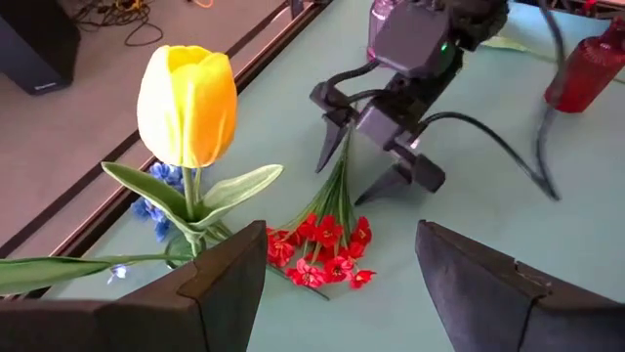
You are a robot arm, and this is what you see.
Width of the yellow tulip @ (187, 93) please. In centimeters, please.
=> 3 centimeters
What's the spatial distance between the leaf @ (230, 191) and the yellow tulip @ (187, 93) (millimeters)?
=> 83 millimeters
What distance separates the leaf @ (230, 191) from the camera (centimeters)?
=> 18 centimeters
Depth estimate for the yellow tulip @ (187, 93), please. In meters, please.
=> 0.10 meters
